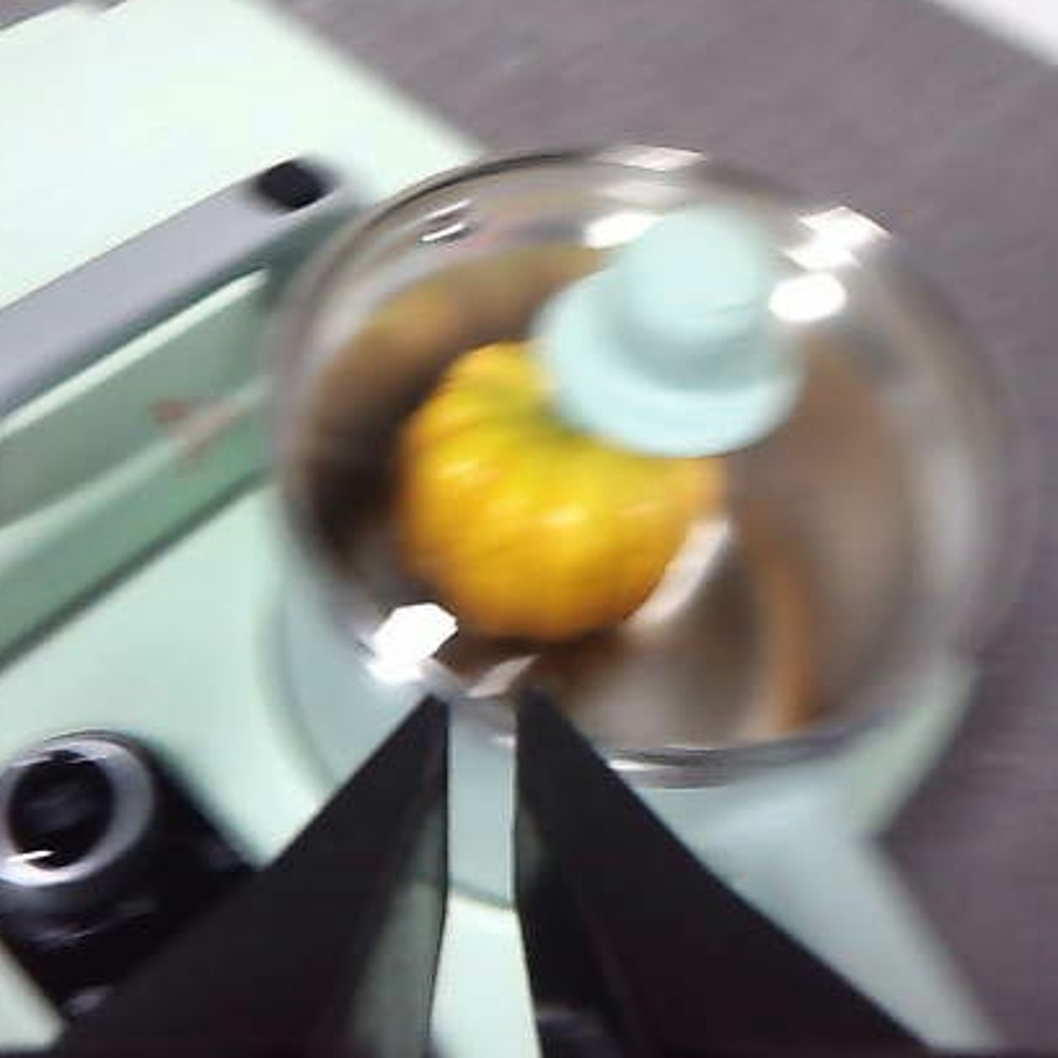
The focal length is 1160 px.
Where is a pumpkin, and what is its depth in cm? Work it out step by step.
Location: (541, 529)
Endpoints: (402, 430), (656, 583)
Apparent span = sqrt((656 - 402)^2 + (583 - 430)^2) = 297 px
True span ≈ 7.5 cm
Depth = focal length * true span / apparent span = 1160 * 7.5 / 297 = 29.3 cm
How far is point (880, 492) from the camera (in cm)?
26.7
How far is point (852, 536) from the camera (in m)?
0.27
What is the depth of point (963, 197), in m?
0.54
